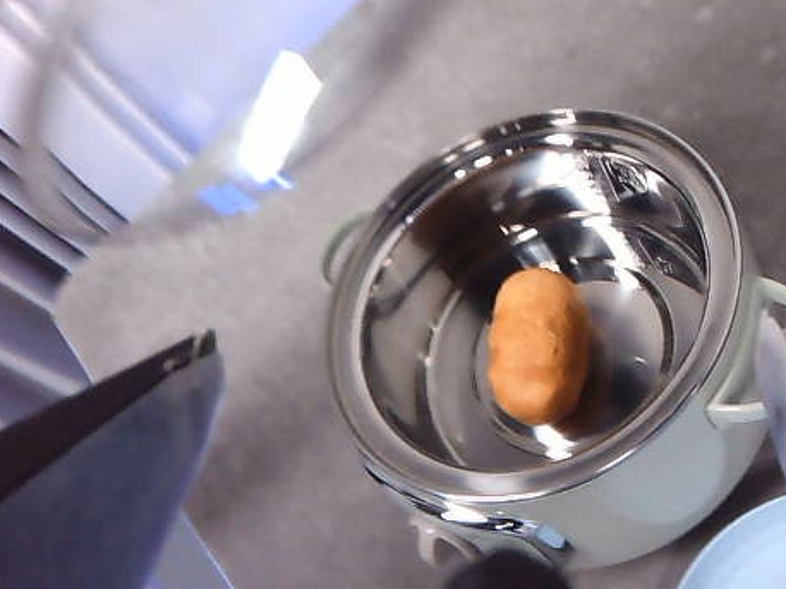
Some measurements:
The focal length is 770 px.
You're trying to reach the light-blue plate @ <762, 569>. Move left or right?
right

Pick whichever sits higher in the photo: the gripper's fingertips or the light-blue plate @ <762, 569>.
the gripper's fingertips

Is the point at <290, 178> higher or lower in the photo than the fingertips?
higher

